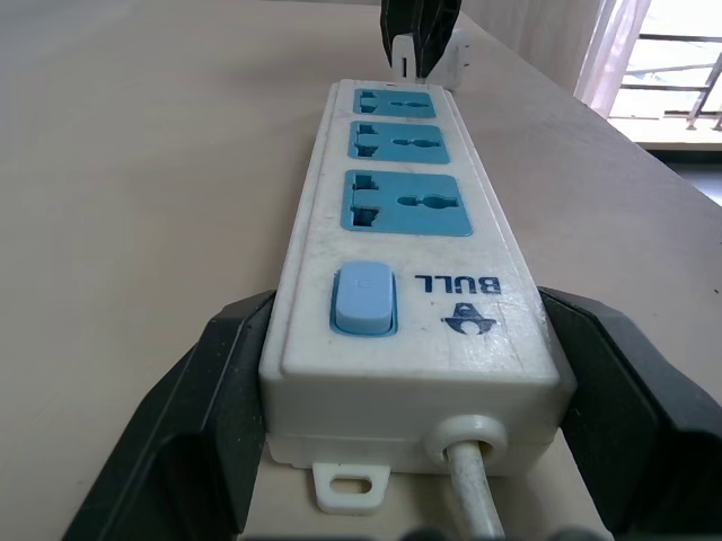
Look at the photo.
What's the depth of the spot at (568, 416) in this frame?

0.082 m

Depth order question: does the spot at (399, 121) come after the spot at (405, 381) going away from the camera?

Yep

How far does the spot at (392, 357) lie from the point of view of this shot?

0.081 m

